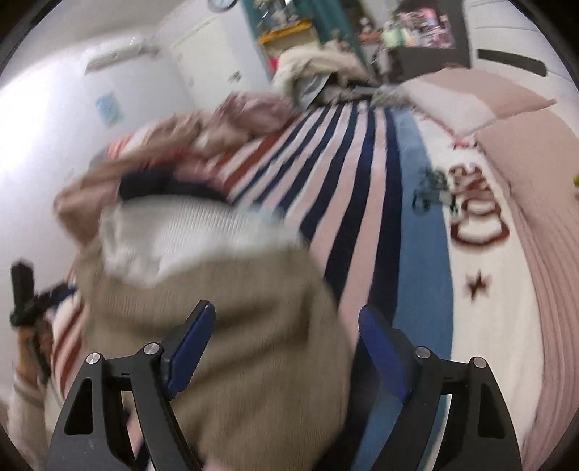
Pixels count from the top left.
The estimated depth of the striped bedspread at (347,188) from the camera is sixteen inches.
Ranking the spot at pixel (345,114) and the spot at pixel (222,214) by depth, the farther comes out as the spot at pixel (345,114).
The camera sees the spot at pixel (128,336) at a depth of seven inches.
By my estimate, the spot at pixel (363,221) is thirteen inches from the camera.
Along the camera's viewing axis, the spot at pixel (253,85) is ninety-three inches out.
The z-distance from the camera to the spot at pixel (394,201) is thirteen inches.
